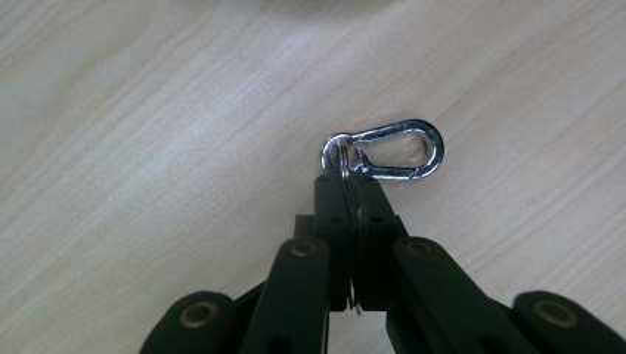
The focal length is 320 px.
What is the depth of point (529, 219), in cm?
13.4
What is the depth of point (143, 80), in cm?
11.7
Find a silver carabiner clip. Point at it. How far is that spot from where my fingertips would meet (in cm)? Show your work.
Where the fingertips would meet: pixel (342, 195), depth ~ 11.2 cm
Silver carabiner clip: pixel (418, 127), depth ~ 12.5 cm
Forward = object depth - fingertip depth = 12.5 - 11.2 = 1.3 cm
Right of the fingertips ~ 3.1 cm
Down from the fingertips ~ -2.6 cm
Straight-line distance = sqrt(forward**2 + right**2 + down**2) = sqrt(1.3**2 + 3.1**2 + (-2.6)**2) = 4.2 cm
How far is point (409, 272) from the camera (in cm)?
6.5
